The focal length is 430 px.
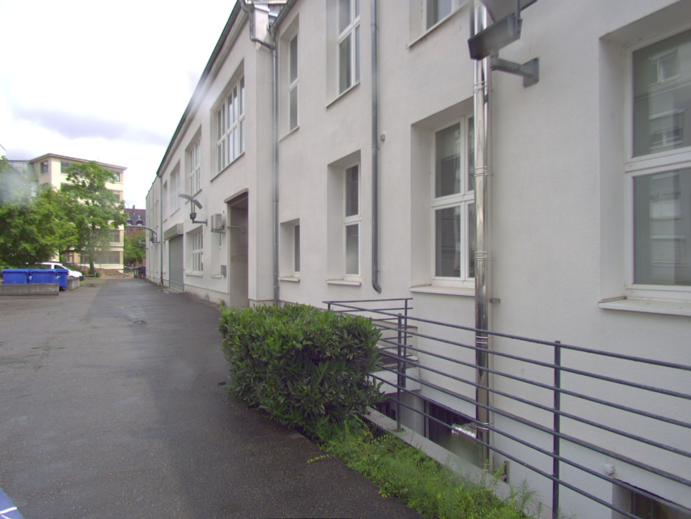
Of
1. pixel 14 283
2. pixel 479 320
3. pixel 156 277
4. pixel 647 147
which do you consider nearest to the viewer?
pixel 647 147

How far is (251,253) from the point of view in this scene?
11.8 meters

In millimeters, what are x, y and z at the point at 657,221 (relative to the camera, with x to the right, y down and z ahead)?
(3168, -379, 4632)

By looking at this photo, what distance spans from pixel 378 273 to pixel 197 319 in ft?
18.9

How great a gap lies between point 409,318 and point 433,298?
625mm

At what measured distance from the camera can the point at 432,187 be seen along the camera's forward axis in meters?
6.75

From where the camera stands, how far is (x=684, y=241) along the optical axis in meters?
4.47

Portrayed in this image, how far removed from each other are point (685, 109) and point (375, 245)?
411cm

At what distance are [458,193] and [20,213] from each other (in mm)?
30129

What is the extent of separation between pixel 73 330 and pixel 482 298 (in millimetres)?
9014

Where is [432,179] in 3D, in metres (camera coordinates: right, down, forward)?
(1.33, -1.19, 6.73)

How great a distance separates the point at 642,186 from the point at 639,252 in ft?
2.08

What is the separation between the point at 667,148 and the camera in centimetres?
405

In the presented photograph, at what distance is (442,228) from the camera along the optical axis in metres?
6.89

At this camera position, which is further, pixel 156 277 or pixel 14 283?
pixel 156 277

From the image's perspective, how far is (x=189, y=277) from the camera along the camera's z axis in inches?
823

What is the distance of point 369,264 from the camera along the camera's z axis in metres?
7.60

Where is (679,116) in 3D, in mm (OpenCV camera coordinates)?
(3252, -1356, 4462)

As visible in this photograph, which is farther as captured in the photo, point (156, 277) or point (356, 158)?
point (156, 277)

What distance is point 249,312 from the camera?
468 inches

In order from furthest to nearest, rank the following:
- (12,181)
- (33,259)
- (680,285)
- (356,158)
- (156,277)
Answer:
1. (156,277)
2. (33,259)
3. (12,181)
4. (356,158)
5. (680,285)

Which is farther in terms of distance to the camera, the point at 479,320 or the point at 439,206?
the point at 439,206

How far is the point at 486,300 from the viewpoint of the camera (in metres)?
5.03
